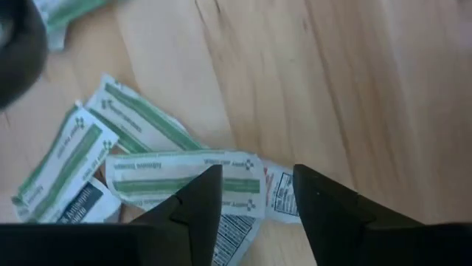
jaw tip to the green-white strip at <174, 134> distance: 2.1in.
